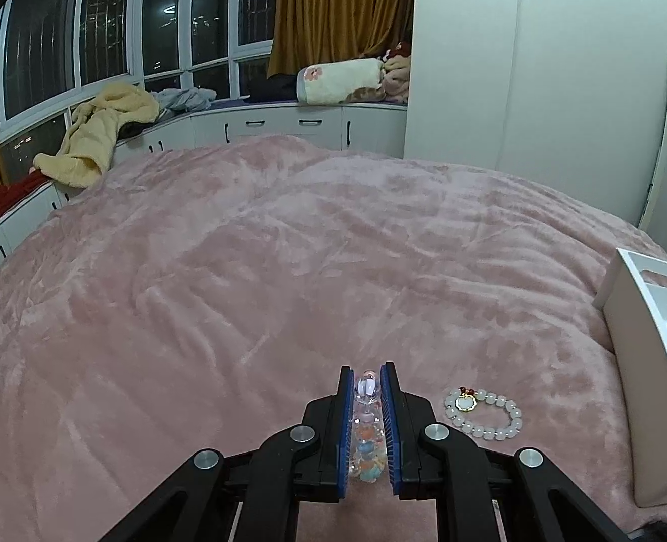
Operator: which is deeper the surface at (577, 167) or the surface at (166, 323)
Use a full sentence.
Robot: Of the surface at (577, 167) and the surface at (166, 323), the one sitting further away is the surface at (577, 167).
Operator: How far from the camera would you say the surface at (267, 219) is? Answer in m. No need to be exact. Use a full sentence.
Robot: The camera's distance to the surface at (267, 219) comes out to 0.45 m.
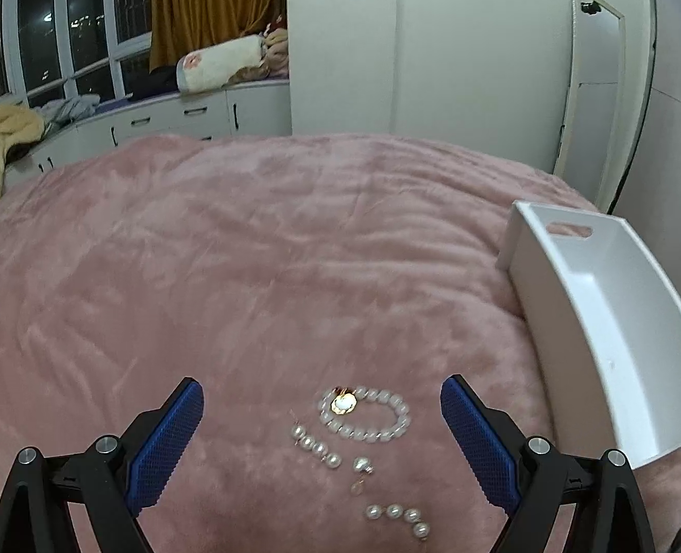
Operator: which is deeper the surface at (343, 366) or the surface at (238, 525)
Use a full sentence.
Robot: Of the surface at (343, 366) and the surface at (238, 525), the one sitting further away is the surface at (343, 366).
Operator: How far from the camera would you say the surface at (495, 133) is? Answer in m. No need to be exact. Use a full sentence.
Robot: The camera's distance to the surface at (495, 133) comes out to 1.19 m.
